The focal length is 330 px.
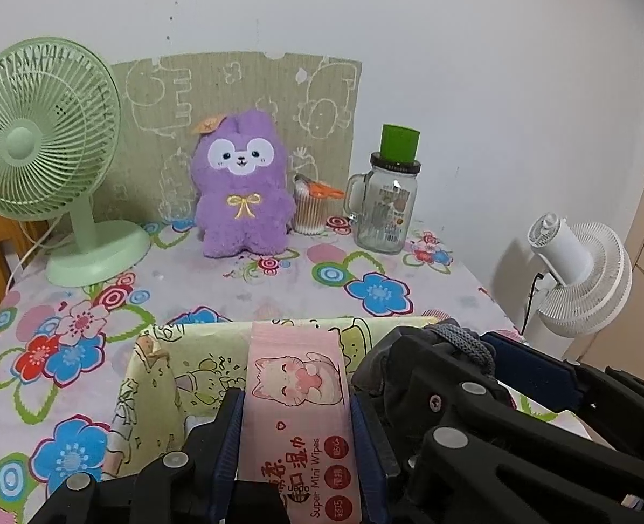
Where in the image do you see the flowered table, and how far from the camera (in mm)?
[87,324], 296 mm

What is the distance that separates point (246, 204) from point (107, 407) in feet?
0.96

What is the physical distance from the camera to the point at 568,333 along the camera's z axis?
0.58 meters

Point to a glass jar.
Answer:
[386,210]

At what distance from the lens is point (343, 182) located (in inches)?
22.72

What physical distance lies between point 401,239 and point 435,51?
1.164ft

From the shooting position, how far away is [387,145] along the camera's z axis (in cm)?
42.8

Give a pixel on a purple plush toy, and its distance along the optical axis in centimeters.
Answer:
[240,188], 41.6 centimeters

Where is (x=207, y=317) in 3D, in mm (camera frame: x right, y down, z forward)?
(-120, 57, 331)

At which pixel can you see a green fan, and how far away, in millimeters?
[39, 172], 242 millimeters

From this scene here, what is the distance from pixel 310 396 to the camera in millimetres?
111

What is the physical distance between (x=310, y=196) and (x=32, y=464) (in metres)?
0.47

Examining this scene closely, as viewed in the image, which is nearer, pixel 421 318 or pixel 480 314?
pixel 421 318

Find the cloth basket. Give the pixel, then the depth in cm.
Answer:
(163, 367), 17.8 cm

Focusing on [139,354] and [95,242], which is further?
[95,242]

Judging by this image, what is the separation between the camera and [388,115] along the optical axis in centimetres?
52.9

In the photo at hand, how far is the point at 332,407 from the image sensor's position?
109mm

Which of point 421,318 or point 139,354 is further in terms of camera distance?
point 421,318

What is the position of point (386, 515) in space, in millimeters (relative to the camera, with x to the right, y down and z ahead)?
(15, 54, 56)

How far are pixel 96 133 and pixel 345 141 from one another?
387 mm

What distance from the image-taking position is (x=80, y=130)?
24.9 cm

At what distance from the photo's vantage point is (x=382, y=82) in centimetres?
49.7
